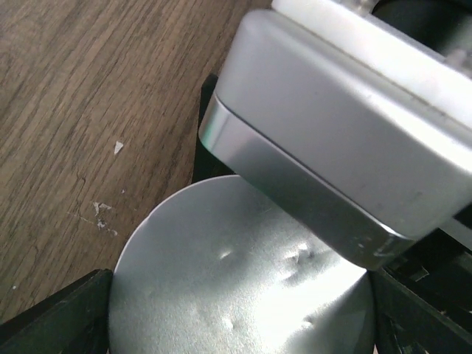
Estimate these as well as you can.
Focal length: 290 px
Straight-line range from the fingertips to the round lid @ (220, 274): 0.012 metres.
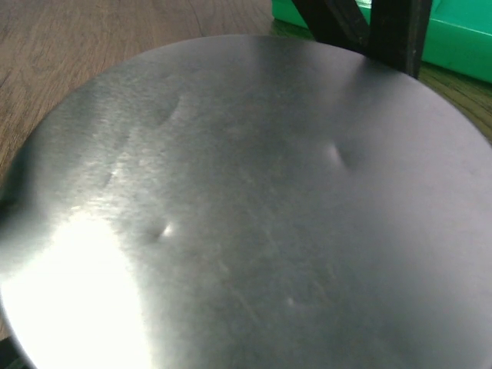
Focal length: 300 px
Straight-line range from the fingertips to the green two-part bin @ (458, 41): 0.176 metres.
